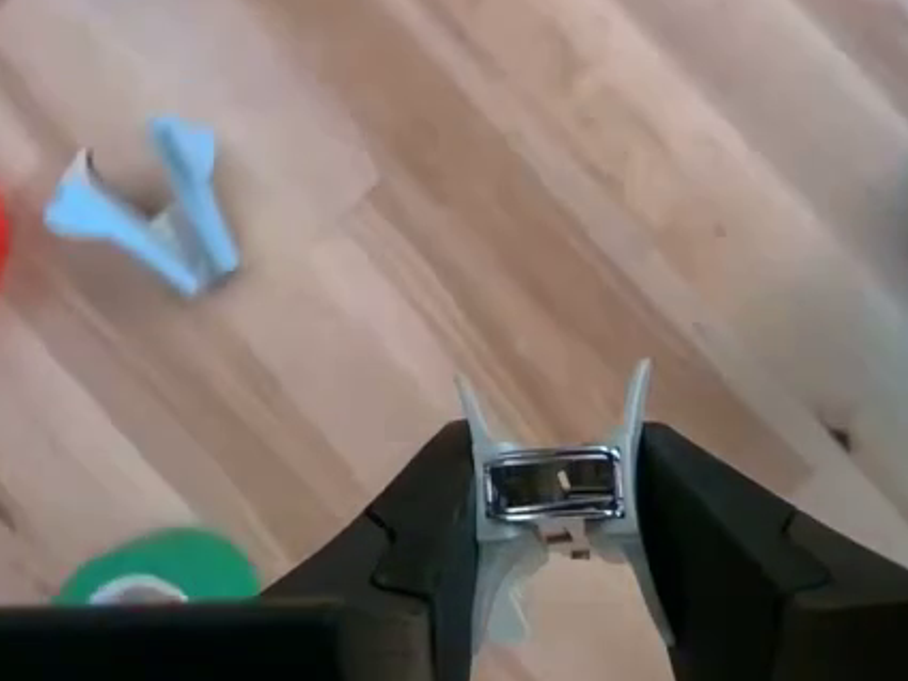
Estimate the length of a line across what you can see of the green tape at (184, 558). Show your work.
Real size ≈ 5.3 cm
Edge pixels: (81, 568), (249, 562)
Apparent size = sqrt((249 - 81)^2 + (568 - 562)^2) = 168 px
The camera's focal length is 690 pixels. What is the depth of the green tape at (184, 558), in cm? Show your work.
Distance = focal length * real size / apparent size = 690 * 5.3 / 168 = 21.8 cm
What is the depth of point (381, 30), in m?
0.237
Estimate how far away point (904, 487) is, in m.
0.233
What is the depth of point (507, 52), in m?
0.235
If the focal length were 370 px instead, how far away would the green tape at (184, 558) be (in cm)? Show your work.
Distance = focal length * real size / apparent size = 370 * 5.3 / 168 = 11.7 cm
